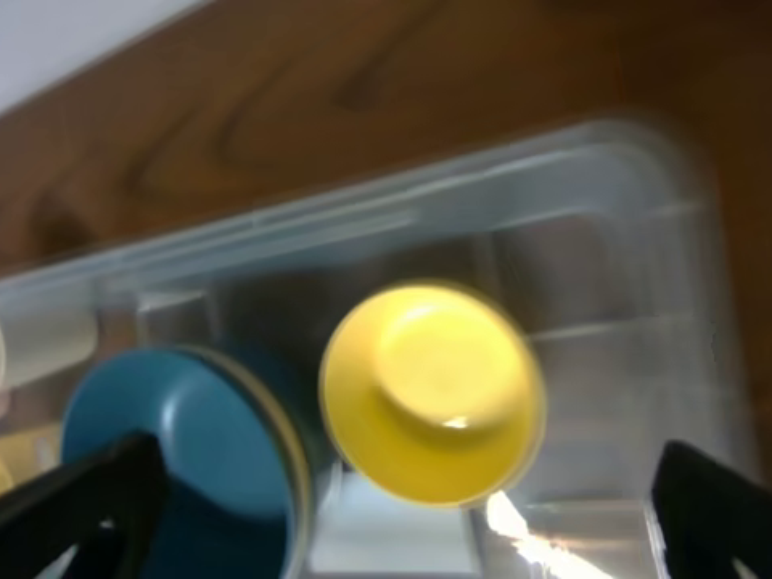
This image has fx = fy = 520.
Width of the yellow bowl at (433, 399) please. Answer in cm. Digits only.

11.9

